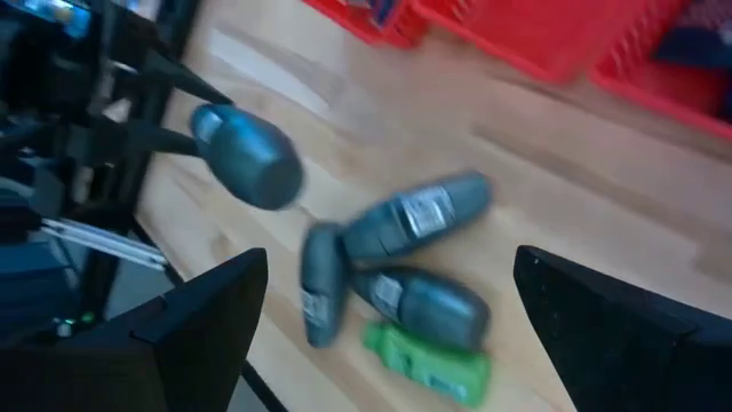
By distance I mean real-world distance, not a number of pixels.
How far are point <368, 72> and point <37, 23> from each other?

22.3 cm.

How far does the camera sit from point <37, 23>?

20.6 cm.

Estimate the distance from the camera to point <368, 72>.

32.7 cm.

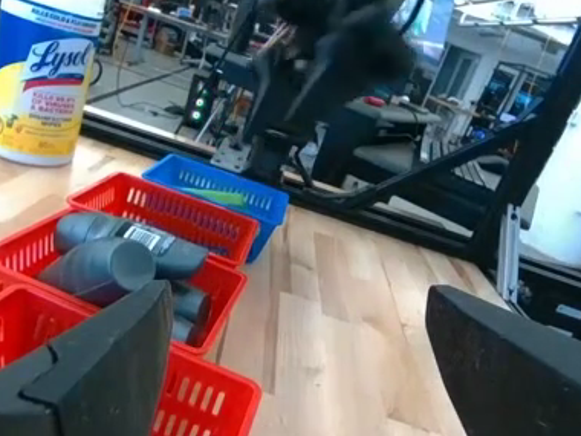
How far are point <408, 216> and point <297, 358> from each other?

47.2 cm.

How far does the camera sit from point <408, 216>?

83.7 cm.

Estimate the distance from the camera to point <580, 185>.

306.1 cm.

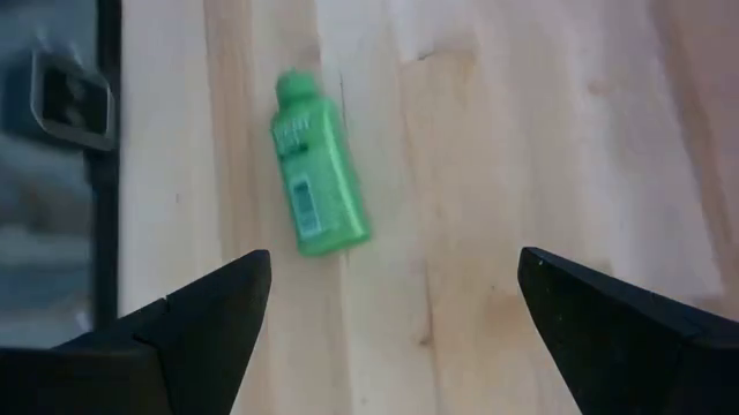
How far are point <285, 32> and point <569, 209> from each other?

19.6 cm.

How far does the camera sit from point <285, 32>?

23.8 cm.

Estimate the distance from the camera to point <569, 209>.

18.8 cm.

